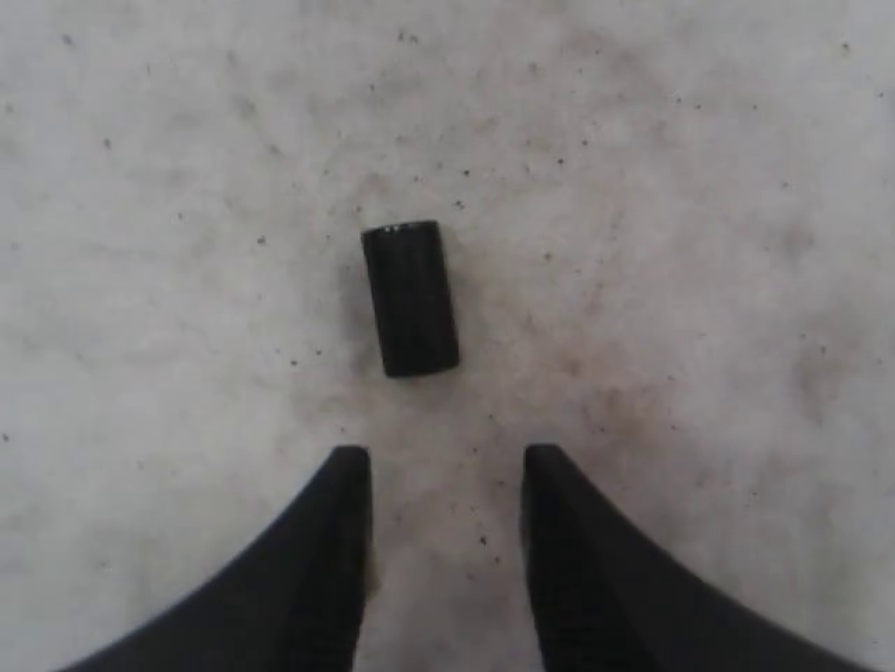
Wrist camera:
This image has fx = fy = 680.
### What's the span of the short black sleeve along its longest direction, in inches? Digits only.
1.3

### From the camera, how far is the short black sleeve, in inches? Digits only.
5.8

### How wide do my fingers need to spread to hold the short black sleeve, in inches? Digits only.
0.7

